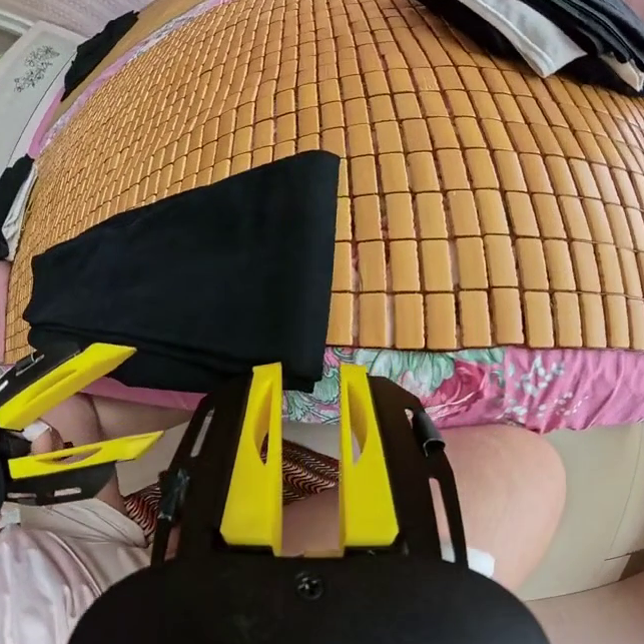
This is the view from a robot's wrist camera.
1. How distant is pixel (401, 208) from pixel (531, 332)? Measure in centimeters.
About 13.3cm apart.
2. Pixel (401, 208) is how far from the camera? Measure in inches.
I'd say 8.3in.
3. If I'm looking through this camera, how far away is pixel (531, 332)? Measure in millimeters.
Around 168mm.
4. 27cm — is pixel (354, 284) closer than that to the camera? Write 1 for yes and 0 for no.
1
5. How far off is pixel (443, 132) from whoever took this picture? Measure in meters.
Depth: 0.207m.
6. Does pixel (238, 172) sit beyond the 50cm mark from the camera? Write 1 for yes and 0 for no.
0
